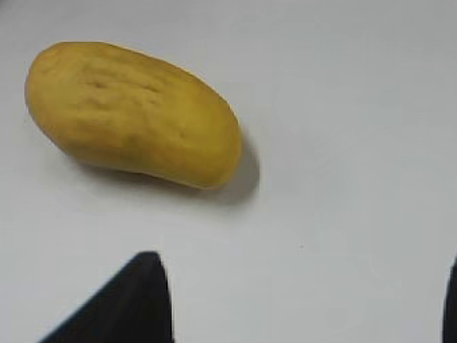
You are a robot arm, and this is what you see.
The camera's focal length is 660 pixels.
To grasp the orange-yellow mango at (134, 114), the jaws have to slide left.
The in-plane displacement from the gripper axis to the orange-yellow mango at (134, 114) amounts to 79 millimeters left and 32 millimeters down.
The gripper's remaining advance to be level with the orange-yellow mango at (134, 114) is 193 millimeters.
